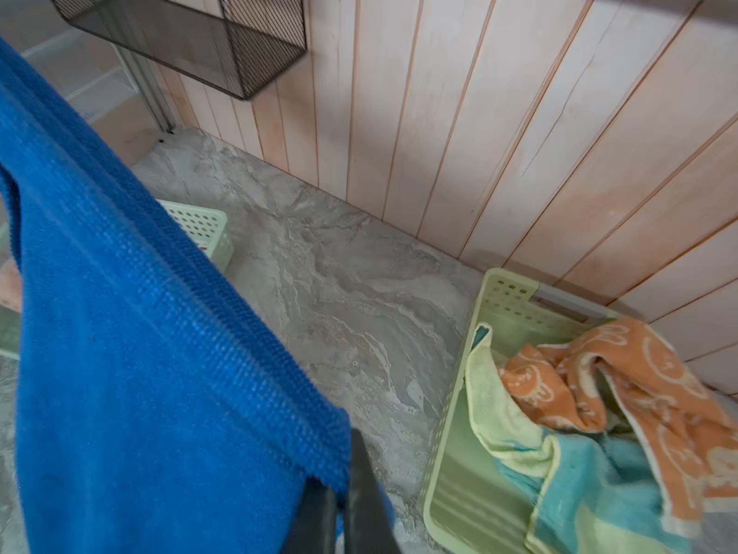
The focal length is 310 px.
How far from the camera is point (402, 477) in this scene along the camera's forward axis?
381 mm

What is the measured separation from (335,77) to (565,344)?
45.8cm

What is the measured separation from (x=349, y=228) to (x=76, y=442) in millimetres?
446

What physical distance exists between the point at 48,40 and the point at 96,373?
553mm

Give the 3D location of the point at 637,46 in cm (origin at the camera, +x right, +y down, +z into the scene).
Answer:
(21.7, -17.6, 27.3)

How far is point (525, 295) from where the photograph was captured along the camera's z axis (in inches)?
17.05

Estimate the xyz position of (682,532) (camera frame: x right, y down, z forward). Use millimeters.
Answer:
(269, 206, 301)

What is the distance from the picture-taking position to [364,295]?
491 millimetres

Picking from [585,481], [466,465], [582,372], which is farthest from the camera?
[466,465]

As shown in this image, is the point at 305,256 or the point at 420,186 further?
the point at 305,256

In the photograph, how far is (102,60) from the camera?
1.487ft

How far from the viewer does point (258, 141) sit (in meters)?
0.589

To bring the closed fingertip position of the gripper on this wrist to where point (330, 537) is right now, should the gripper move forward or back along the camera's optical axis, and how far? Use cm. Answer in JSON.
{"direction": "back", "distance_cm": 3.5}

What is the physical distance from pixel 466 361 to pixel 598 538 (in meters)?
0.178

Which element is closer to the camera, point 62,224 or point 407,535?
point 62,224

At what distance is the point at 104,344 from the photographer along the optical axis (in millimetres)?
130

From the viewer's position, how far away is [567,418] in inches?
14.39

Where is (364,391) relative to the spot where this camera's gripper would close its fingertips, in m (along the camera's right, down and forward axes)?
(0.002, 0.096, 0.330)

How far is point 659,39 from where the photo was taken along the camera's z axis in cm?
26.5

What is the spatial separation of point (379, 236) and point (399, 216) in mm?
47

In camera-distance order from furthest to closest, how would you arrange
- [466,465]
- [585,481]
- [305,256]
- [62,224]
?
[305,256], [466,465], [585,481], [62,224]

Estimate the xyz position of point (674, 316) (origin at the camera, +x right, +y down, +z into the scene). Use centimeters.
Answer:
(38.0, 4.5, 43.1)

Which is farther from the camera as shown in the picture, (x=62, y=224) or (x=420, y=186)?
(x=420, y=186)

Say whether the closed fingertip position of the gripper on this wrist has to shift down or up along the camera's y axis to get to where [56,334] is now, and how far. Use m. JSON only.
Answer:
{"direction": "up", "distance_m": 0.023}

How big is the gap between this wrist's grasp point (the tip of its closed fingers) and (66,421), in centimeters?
15.9

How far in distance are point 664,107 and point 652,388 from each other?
9.97 inches

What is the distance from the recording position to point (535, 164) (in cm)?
37.7
